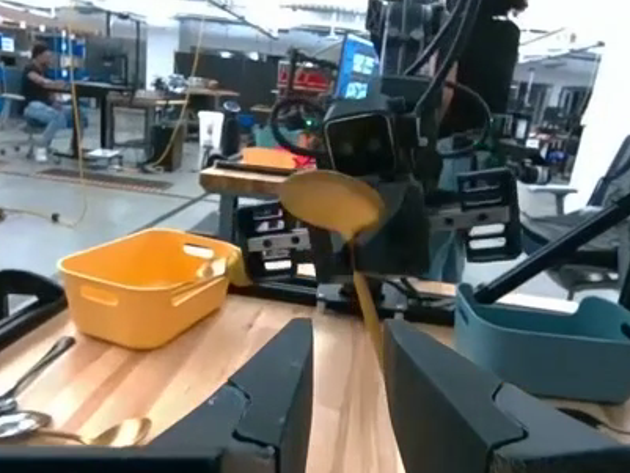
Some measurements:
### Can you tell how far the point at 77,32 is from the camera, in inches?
203.0in

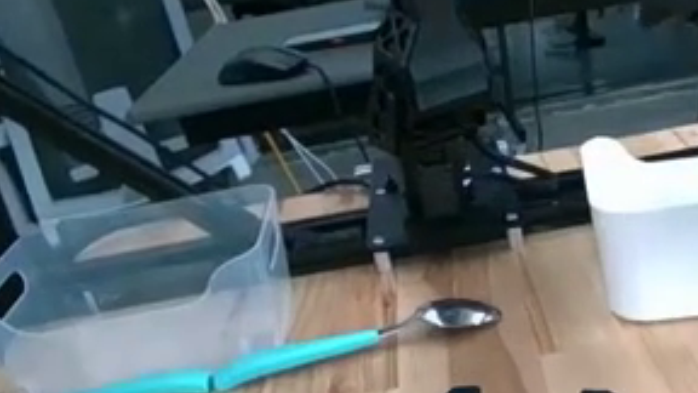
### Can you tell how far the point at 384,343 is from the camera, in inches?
20.6in

